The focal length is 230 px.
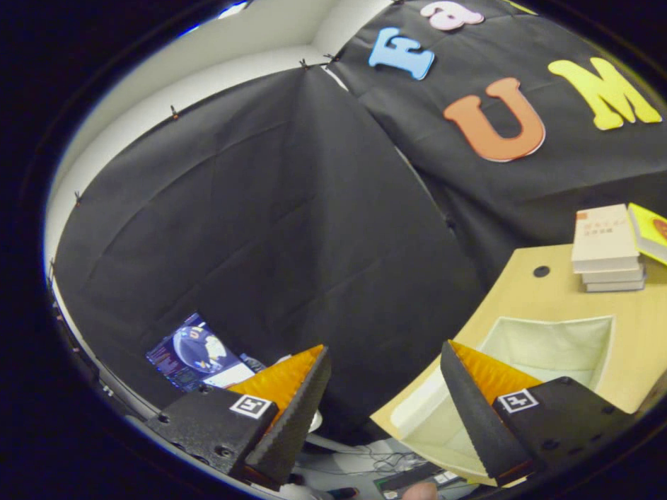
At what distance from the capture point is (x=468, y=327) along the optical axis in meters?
0.523

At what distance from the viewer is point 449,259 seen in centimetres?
88.0

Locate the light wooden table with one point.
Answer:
(657, 329)

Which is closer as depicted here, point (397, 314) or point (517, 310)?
point (517, 310)

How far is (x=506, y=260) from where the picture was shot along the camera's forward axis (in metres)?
0.770

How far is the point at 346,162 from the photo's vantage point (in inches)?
34.13

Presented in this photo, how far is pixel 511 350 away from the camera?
0.903 ft

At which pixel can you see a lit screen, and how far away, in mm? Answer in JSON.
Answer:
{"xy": [197, 353], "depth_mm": 595}

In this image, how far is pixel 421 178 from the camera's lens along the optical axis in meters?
0.939

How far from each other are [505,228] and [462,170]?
0.313 m

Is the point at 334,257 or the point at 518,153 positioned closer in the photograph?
the point at 518,153

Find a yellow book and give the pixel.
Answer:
(664,240)

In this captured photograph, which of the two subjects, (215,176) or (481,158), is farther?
(215,176)

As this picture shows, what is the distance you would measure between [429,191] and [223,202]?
2.796 ft

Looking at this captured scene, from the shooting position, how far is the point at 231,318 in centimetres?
79.5

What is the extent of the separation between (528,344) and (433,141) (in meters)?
0.856

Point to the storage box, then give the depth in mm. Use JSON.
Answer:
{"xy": [544, 350], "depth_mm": 221}

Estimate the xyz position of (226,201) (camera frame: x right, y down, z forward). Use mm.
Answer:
(-411, -206, 798)

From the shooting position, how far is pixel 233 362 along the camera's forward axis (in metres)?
0.622

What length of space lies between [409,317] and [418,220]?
1.495ft

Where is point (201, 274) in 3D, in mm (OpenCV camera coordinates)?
(-505, 96, 770)
